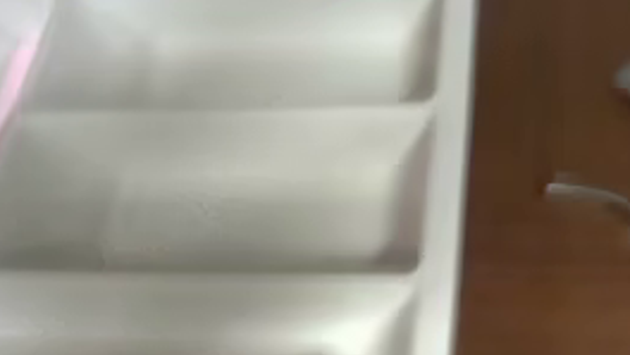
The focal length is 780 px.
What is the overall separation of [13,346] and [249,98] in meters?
0.196

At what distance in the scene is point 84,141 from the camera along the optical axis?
1.632ft

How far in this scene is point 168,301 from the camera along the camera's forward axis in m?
0.413

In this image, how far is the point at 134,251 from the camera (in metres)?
0.476

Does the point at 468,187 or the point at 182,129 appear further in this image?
the point at 182,129

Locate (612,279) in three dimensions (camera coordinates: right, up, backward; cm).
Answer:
(15.6, -5.4, -38.6)

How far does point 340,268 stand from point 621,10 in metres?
0.242

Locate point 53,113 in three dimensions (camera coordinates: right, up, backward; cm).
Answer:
(-14.6, 3.6, -48.3)

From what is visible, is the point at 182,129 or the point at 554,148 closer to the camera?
the point at 554,148

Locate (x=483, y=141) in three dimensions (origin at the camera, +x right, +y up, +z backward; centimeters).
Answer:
(10.0, 2.1, -45.1)

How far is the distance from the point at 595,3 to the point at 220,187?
0.262 meters

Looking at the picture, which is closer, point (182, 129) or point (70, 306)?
point (70, 306)

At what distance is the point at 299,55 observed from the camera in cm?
51.9

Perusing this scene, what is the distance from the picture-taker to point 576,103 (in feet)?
1.465

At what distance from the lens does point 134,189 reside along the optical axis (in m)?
0.500

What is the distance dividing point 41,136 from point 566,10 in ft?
1.073

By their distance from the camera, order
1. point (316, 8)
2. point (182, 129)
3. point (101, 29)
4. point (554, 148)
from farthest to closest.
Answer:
point (101, 29) → point (316, 8) → point (182, 129) → point (554, 148)

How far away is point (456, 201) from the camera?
0.379 metres

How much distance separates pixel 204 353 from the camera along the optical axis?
430mm

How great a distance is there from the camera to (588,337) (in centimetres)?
37.4

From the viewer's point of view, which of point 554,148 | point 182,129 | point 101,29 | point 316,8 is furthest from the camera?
point 101,29

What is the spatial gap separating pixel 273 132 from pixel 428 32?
0.120m

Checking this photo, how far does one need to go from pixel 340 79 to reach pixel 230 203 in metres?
0.104
